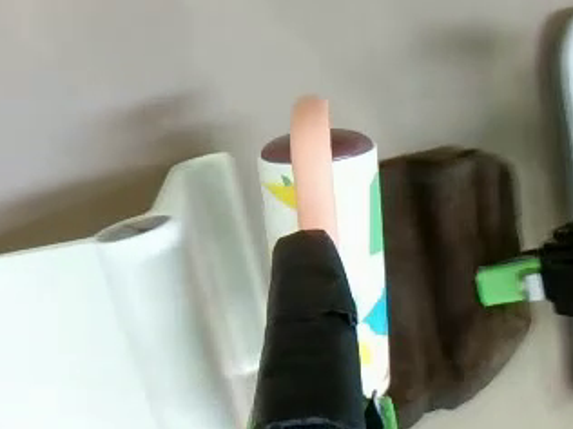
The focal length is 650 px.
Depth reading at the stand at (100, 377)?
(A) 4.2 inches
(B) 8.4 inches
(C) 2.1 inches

B

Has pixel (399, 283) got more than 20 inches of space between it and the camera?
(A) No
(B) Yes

A

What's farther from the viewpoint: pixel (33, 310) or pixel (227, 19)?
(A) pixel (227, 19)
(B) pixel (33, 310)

A

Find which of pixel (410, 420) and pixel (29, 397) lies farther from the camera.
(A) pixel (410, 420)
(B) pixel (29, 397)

A

